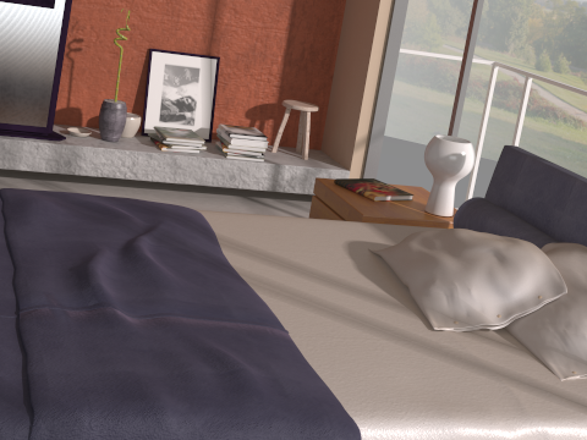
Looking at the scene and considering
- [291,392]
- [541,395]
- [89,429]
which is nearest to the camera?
[89,429]

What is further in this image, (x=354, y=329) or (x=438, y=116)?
(x=438, y=116)

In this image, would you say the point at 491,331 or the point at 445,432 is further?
the point at 491,331

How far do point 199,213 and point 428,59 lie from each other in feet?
66.3

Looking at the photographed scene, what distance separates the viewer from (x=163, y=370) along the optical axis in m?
2.60

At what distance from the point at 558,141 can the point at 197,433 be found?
21.6 m

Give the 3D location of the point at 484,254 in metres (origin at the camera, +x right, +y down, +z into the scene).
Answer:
(0.63, 0.11, 3.54)

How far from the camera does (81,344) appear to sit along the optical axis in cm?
268

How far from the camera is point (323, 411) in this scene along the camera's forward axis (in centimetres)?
258

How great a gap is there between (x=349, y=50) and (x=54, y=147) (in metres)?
2.03

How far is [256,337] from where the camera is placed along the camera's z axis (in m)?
2.94

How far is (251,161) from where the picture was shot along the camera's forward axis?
6.67 meters

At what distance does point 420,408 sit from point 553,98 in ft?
69.2

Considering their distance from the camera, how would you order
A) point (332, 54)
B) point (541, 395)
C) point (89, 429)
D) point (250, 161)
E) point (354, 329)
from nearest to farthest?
1. point (89, 429)
2. point (541, 395)
3. point (354, 329)
4. point (250, 161)
5. point (332, 54)

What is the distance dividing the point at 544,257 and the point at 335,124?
12.4ft

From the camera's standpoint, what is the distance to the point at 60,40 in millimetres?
6239

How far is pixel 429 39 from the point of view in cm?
2365

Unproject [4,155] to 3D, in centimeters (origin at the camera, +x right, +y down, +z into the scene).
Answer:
(-165, -37, 620)

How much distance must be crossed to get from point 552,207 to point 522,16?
19631mm

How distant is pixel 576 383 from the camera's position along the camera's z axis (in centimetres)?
304

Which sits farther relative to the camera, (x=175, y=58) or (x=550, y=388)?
(x=175, y=58)

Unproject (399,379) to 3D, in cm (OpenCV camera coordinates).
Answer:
(28, 42, 287)

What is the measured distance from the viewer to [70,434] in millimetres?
2332
